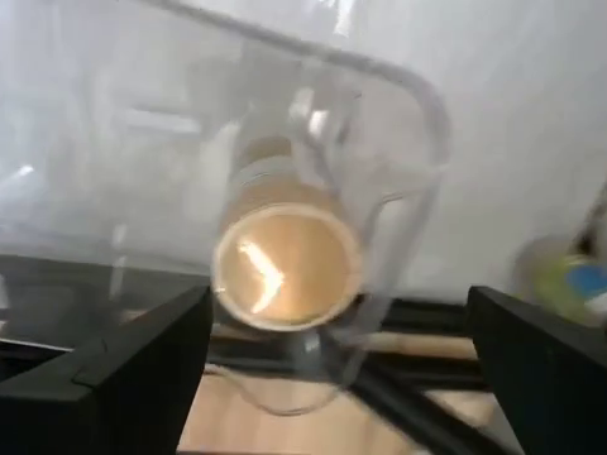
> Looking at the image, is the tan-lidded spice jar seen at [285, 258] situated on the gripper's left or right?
Left
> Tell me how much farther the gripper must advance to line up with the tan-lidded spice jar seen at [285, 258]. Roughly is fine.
2 inches
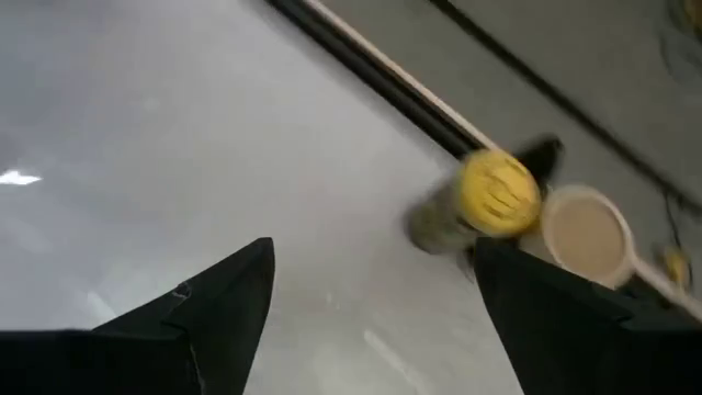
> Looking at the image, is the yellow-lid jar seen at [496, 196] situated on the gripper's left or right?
Right
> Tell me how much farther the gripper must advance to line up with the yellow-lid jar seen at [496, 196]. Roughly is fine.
4 inches
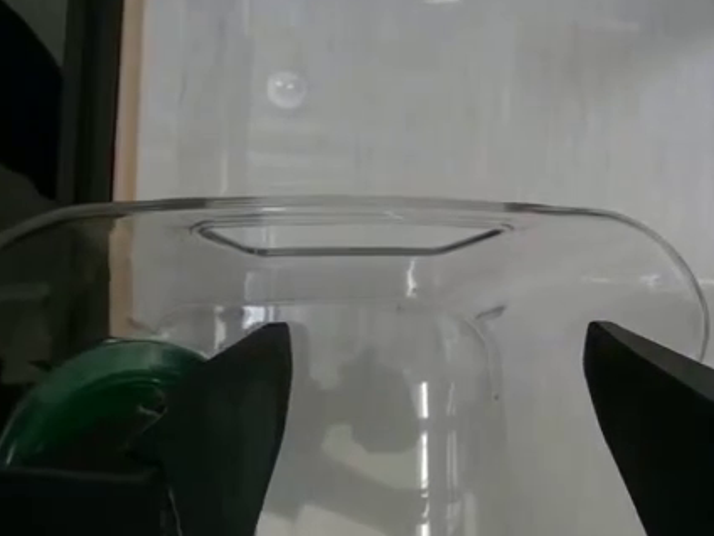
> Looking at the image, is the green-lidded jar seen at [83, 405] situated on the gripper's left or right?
Left
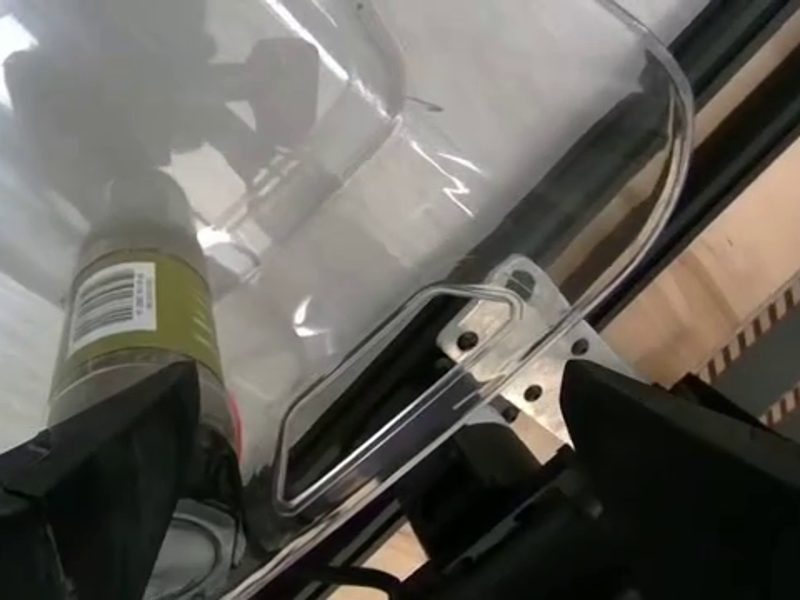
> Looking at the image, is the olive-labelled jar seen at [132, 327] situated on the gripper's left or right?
Left
